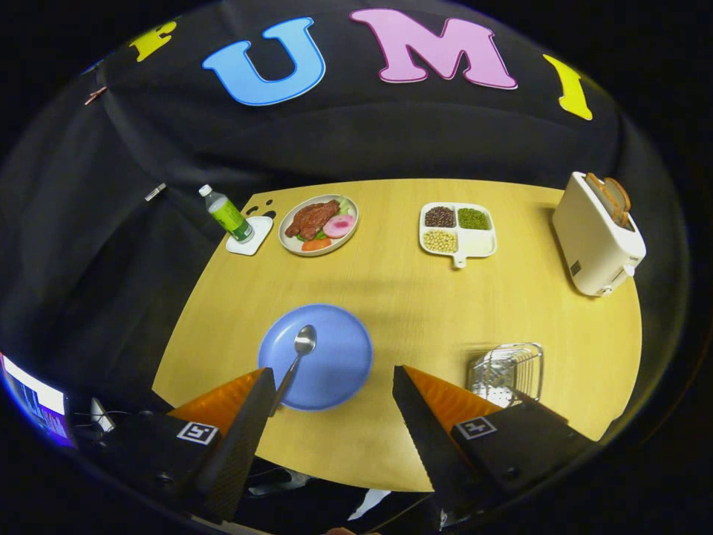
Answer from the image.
Q: In this picture, how far from the camera is the blue plate located at (329, 364)? In cm, please. Tell me briefly.
A: Looks like 36.2 centimetres.
Q: How far apart are the green bottle located at (227, 214) and the metal spoon located at (302, 348) in real space, point to point? In cm, please. Tell me briefly.
A: ~41.7 centimetres
Q: What's the 3D distance pixel (494, 125) to pixel (195, 319)? In cm, please. Tell me briefly.
A: Around 92.8 centimetres.
Q: Estimate depth: the green bottle located at (227, 214). In cm, please. Tell me briefly.
A: The depth is 53.7 centimetres.
